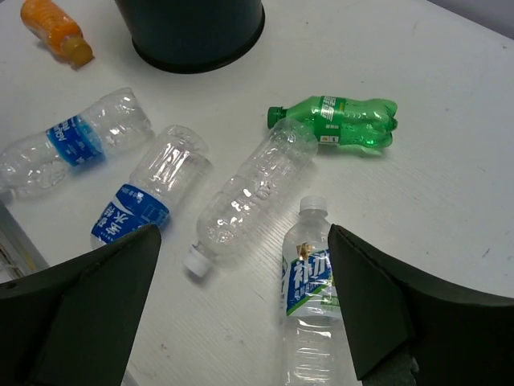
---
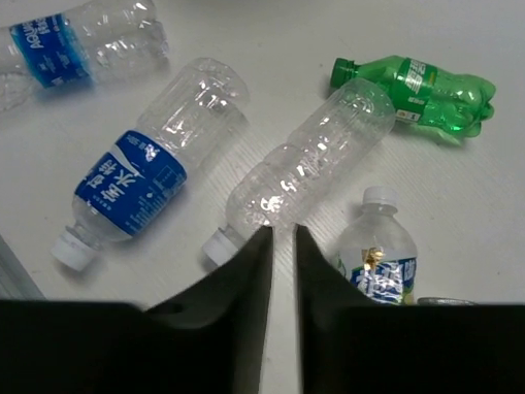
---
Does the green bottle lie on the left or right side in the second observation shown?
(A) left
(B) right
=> (B)
